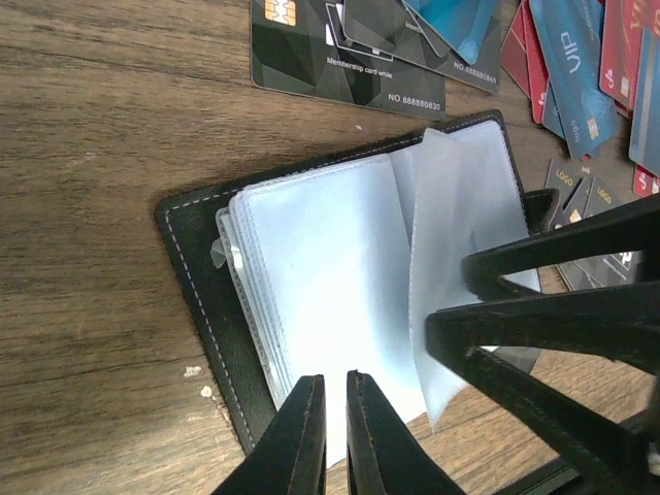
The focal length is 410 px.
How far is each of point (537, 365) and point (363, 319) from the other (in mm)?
125

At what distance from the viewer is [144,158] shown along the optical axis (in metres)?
0.116

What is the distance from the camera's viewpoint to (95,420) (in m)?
0.111

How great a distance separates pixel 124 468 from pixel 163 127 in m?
0.100

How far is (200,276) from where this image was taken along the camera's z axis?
12.2 cm

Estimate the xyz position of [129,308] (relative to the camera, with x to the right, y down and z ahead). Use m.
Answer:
(-0.059, 0.017, 0.115)

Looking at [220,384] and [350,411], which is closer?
[350,411]

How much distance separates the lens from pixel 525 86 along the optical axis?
19.8 centimetres

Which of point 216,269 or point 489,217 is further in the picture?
point 489,217

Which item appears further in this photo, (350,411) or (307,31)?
(307,31)

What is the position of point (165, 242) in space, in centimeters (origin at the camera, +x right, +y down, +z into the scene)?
(-4.9, -0.2, 11.7)

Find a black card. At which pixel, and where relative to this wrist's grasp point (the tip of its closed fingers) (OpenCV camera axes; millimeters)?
(340, 62), offset (2, -103, 52)

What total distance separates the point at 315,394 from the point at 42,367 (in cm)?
7.7

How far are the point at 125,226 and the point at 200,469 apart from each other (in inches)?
3.09

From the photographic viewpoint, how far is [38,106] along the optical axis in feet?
0.340

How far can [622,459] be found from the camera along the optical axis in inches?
4.00

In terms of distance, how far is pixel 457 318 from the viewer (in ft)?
0.393

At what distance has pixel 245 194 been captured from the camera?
0.117 meters
